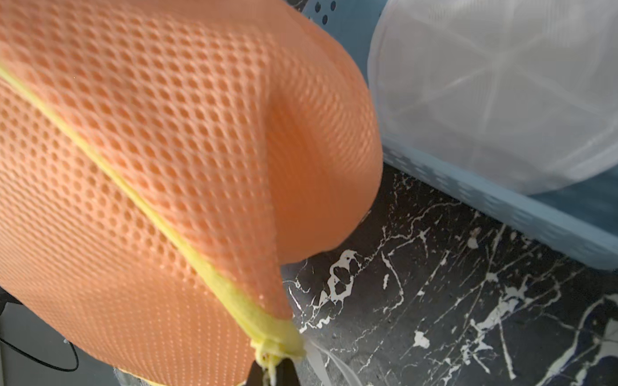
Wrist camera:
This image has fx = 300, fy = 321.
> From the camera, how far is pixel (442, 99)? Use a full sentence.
Pixel (442, 99) lies at roughly 22.8 cm from the camera.
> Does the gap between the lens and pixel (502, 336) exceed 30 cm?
Nope.
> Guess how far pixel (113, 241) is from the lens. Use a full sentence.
Seen from the camera, pixel (113, 241) lies at a depth of 7.2 cm.
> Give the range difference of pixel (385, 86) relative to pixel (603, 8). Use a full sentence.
From the viewpoint, pixel (385, 86) is farther than pixel (603, 8) by approximately 7.1 cm.
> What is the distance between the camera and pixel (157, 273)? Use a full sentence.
The camera sees pixel (157, 273) at a depth of 7.5 cm.
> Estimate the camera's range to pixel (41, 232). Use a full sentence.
Seen from the camera, pixel (41, 232) lies at a depth of 7.9 cm.
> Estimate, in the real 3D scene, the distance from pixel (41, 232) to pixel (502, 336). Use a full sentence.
The real-world distance between pixel (41, 232) and pixel (502, 336) is approximately 25.0 cm.
